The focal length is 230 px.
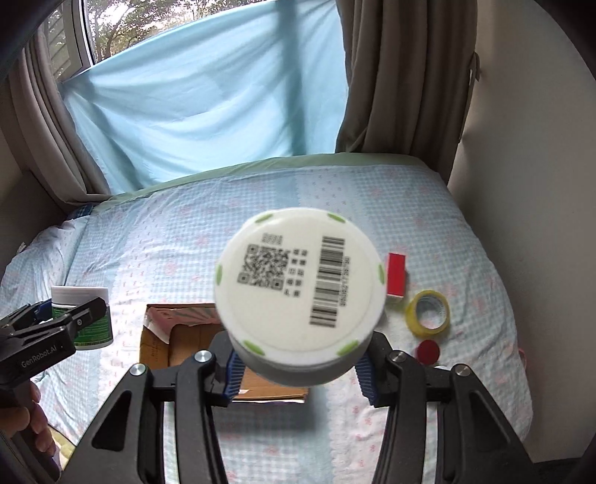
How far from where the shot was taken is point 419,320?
1.401ft

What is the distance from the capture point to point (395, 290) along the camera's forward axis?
43.5cm

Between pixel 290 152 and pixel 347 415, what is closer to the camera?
pixel 347 415

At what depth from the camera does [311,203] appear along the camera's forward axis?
24.90 inches

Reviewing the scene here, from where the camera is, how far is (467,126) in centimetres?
58.0

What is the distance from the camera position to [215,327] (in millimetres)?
453

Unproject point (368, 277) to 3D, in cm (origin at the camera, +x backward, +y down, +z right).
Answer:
(-6.4, 0.7, 2.1)

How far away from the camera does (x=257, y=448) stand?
12.12 inches

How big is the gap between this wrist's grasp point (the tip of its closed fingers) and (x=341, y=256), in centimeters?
7.3

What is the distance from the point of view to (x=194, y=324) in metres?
0.448

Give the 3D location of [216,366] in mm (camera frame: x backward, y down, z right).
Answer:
(-74, 41, -30)

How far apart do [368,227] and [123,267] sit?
0.742m

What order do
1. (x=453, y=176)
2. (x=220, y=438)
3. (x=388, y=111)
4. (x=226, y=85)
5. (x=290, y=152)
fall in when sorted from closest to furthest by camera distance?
(x=220, y=438)
(x=388, y=111)
(x=226, y=85)
(x=453, y=176)
(x=290, y=152)

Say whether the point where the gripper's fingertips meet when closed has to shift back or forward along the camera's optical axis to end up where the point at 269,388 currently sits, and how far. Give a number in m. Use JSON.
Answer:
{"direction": "forward", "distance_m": 0.230}

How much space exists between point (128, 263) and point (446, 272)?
89.6cm

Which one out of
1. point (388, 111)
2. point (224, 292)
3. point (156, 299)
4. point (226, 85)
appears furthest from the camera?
point (226, 85)

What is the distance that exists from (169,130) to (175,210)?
1.447 ft

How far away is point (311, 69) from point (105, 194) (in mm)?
1155

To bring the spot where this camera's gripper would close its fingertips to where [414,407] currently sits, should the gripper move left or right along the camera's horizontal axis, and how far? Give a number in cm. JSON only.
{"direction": "right", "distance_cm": 3.3}

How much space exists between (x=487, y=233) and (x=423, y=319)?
1.668 feet

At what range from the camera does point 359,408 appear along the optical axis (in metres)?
0.345

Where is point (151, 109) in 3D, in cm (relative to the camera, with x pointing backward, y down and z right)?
(-67.3, -62.0, -62.2)

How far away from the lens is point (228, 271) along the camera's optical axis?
64 millimetres

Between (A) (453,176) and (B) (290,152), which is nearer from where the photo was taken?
(A) (453,176)

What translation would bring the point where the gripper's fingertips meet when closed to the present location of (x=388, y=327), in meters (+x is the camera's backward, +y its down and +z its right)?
(-0.302, 0.113, 0.187)

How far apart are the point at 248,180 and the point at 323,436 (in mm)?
725
